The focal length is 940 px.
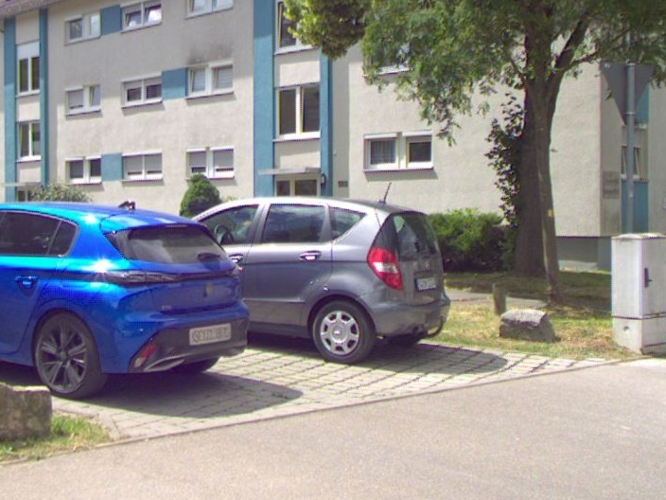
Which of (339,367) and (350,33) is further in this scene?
(350,33)

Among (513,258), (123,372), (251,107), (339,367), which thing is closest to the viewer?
(123,372)

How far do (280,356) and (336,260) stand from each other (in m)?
1.06

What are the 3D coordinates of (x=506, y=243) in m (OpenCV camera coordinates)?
(3.44, -0.14, 20.50)

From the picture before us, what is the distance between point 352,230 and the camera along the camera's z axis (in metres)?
9.58

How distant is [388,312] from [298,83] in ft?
65.5

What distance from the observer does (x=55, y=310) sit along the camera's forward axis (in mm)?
7120

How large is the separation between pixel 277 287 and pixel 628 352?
146 inches

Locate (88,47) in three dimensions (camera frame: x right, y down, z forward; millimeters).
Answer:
(-9150, -7354, 34278)

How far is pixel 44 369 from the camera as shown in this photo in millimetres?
7031

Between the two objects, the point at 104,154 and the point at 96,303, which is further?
the point at 104,154

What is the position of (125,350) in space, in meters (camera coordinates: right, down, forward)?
(-1.50, 0.71, 6.68)

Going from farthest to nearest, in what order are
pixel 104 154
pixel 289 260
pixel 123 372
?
pixel 104 154 → pixel 289 260 → pixel 123 372

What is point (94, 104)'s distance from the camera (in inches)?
1352

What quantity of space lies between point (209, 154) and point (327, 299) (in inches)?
861

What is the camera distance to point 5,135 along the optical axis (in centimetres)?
3747

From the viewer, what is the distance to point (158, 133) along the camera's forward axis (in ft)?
106

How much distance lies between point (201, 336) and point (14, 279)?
5.33ft

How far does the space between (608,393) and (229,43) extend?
23783 millimetres

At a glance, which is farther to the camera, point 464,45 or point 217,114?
point 217,114

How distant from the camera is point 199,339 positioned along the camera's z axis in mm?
7242

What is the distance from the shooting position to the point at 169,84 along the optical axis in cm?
3182

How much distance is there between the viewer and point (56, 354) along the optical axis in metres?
7.05
